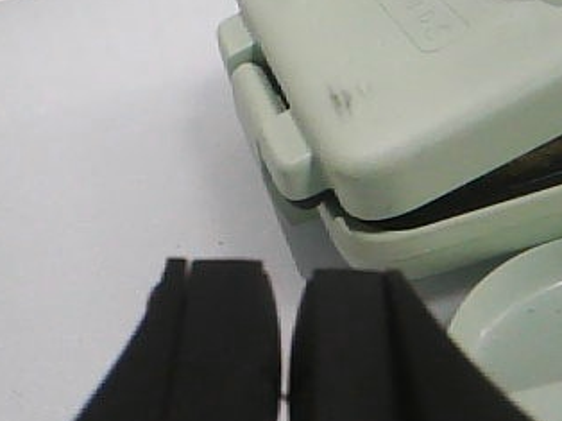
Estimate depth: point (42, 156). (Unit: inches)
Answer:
24.5 inches
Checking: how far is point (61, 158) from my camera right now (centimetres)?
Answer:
61.6 centimetres
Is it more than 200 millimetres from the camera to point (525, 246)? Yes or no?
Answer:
yes
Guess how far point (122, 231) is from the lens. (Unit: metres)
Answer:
0.539 metres
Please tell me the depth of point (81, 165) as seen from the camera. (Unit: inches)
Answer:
23.9 inches
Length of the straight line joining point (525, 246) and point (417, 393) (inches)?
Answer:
14.3 inches
